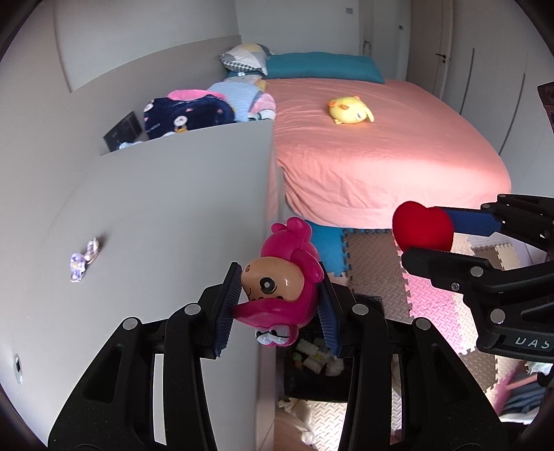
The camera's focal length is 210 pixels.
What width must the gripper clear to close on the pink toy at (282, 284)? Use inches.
1.3 inches
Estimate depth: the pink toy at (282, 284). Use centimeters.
8.8 centimeters
